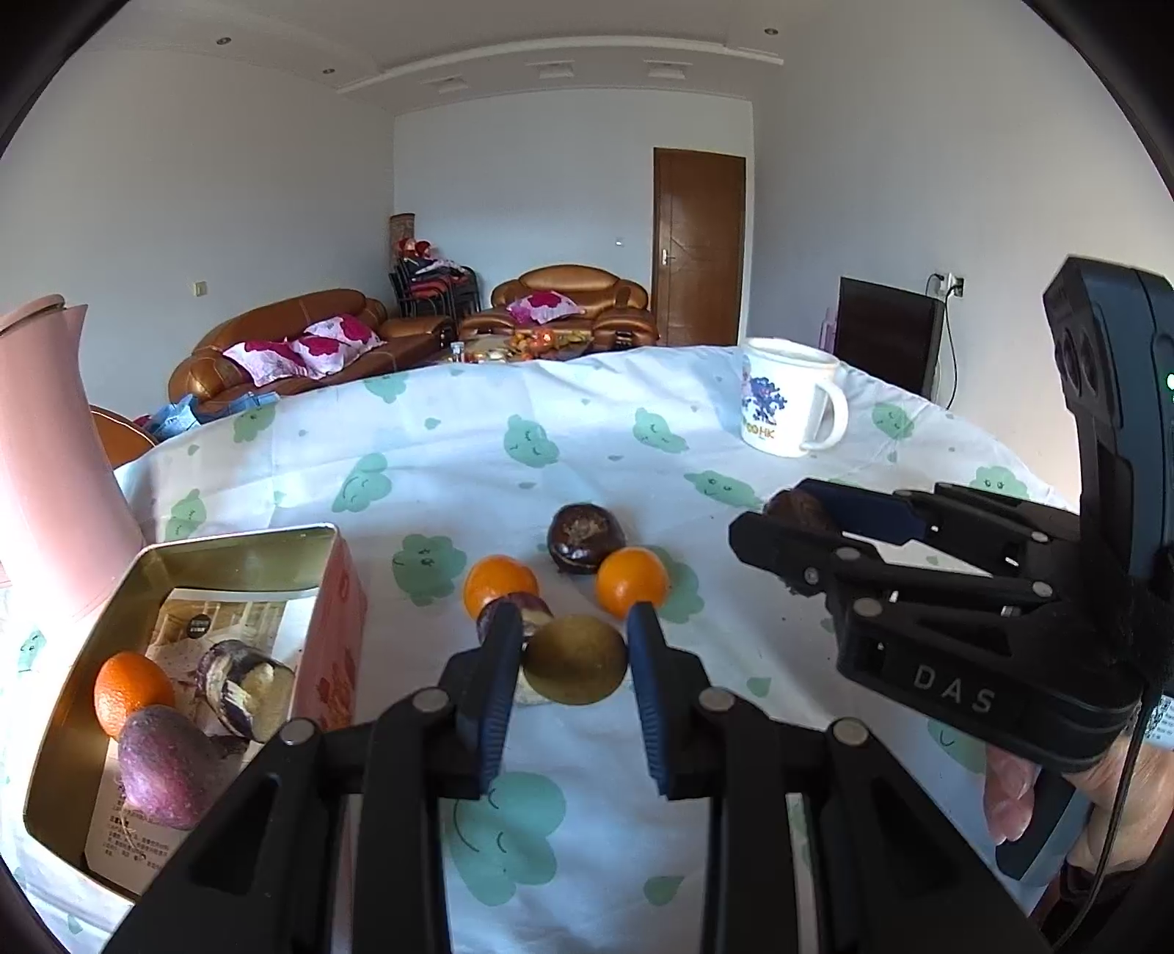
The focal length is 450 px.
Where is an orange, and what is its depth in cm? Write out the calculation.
Location: (633, 574)
Opposite edges: (596, 592), (665, 568)
Span in pixels = sqrt((665 - 596)^2 + (592 - 568)^2) = 73 px
True span: about 3.6 cm
Distance from the camera = focal length * true span / span in pixels = 450 * 3.6 / 73 = 22.2 cm
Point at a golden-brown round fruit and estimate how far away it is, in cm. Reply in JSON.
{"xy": [577, 660], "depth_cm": 11.3}
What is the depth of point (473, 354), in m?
2.02
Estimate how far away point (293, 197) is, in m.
2.29
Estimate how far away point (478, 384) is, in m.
0.40
